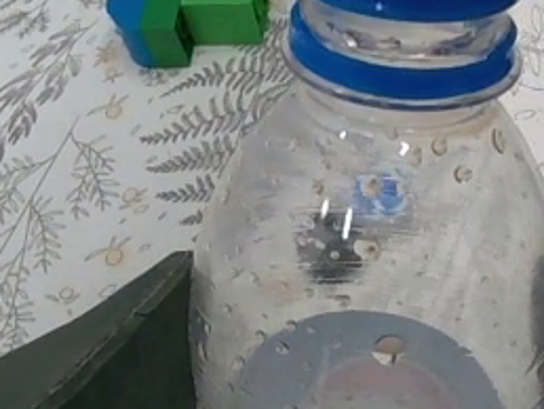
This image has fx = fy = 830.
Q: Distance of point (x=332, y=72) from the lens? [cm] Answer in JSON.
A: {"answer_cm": 10}
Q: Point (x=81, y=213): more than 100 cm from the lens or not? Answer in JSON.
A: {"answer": false}
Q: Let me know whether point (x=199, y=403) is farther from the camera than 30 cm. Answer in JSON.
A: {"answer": false}
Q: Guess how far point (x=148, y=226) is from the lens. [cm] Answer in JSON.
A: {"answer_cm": 41}
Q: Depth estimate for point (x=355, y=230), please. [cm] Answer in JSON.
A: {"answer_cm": 11}
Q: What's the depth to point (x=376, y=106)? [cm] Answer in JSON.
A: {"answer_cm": 10}
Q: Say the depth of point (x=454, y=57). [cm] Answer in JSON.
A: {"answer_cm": 10}
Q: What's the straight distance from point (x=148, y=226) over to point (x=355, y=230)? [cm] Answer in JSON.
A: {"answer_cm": 31}
